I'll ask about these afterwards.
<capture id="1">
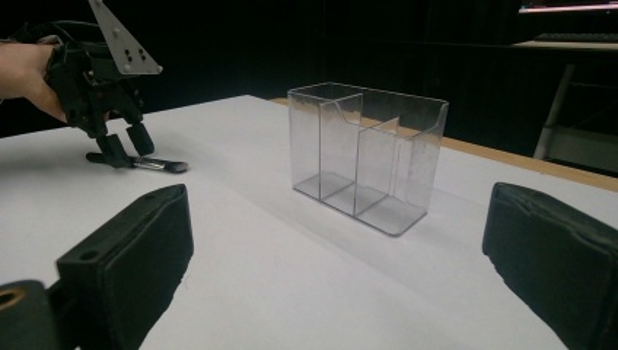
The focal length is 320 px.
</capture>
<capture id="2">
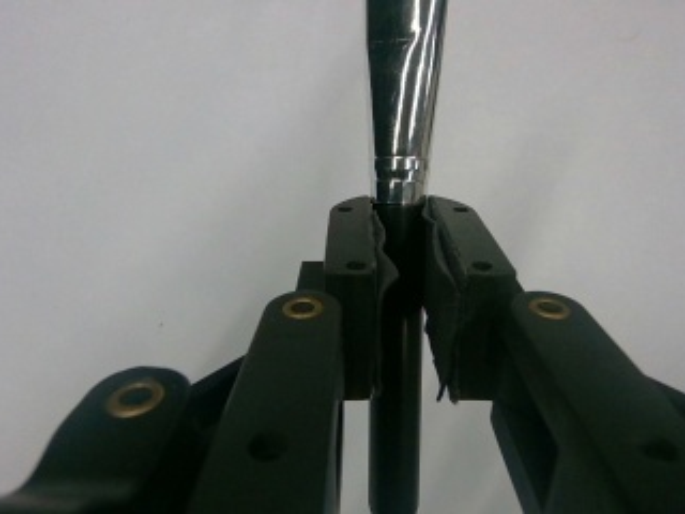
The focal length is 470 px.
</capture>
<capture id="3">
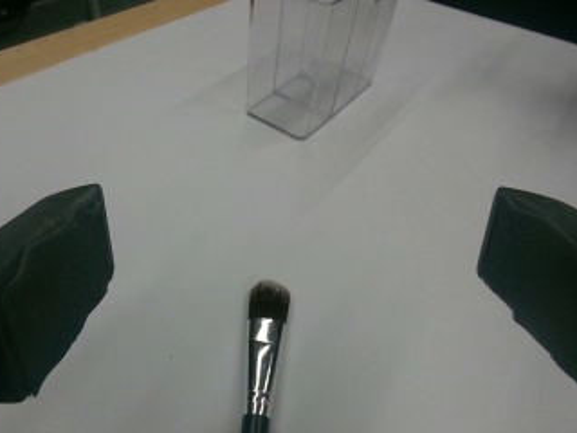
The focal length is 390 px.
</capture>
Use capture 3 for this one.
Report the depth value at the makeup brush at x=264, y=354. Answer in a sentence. The depth is 7.3 inches.
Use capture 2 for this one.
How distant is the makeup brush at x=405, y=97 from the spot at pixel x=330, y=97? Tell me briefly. Approximately 5.1 inches.
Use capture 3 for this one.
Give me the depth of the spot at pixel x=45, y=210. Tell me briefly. Close to 2.7 inches.
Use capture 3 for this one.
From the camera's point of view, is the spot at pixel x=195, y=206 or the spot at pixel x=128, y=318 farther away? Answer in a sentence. The spot at pixel x=195, y=206 is further.
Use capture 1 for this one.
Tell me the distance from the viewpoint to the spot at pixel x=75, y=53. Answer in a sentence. I'd estimate 12.8 inches.
